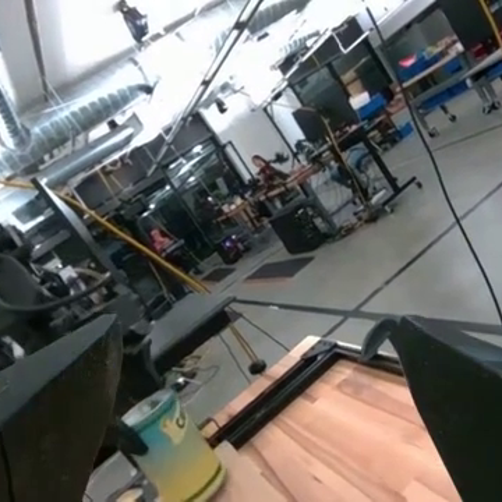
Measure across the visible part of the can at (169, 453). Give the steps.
Real span: about 6.3 cm
Endpoints: (143, 471), (200, 433)
Apparent span = sqrt((200 - 143)^2 + (471 - 433)^2) = 69 px
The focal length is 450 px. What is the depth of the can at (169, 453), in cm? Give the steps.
Distance from the camera = focal length * real span / apparent span = 450 * 6.3 / 69 = 41.1 cm
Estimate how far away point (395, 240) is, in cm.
390.0
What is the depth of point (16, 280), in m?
0.381
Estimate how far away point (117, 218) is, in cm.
149.2
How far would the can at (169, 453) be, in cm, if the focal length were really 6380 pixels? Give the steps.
Distance from the camera = focal length * real span / apparent span = 6380 * 6.3 / 69 = 582.5 cm
